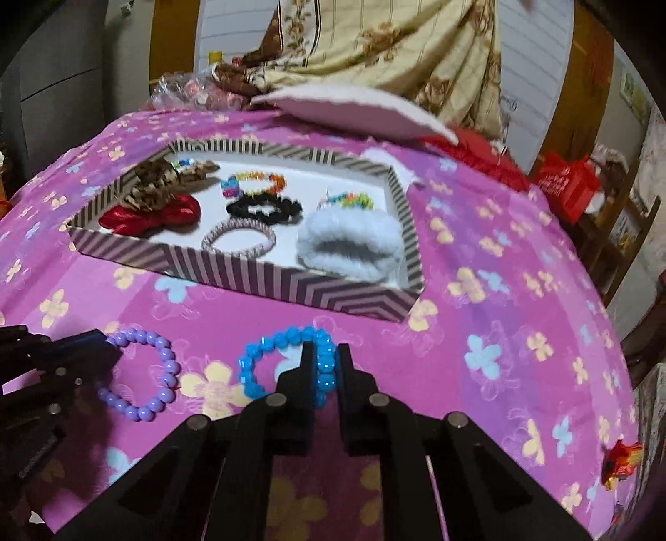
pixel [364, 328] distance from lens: 7.0in.
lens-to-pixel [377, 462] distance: 4.5in.
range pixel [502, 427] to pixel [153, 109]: 45.4in.
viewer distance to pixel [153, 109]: 23.9in.
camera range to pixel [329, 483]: 4.1in.
